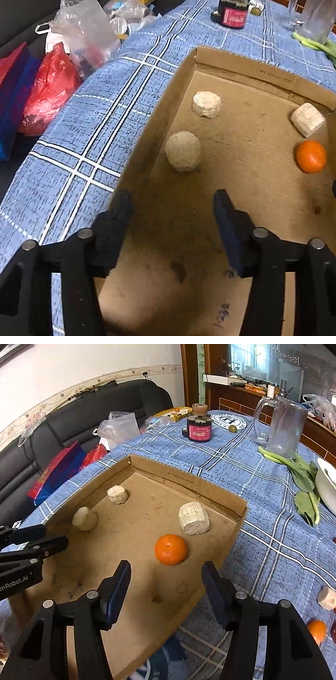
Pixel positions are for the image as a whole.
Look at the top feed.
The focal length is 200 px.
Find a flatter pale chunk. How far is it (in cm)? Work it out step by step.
Pixel: (206, 104)
Endpoints: (192, 101), (221, 107)
Span in pixels = √((221 − 192)² + (107 − 101)²) = 30 px
Real span ≈ 2.9 cm
Depth = focal length × real span / span in pixels = 200 × 2.9 / 30 = 19.3 cm
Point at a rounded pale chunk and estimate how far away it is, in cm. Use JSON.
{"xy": [183, 151], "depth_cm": 15.6}
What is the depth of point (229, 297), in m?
0.12
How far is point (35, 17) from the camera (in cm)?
59.0
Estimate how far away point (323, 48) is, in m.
0.30
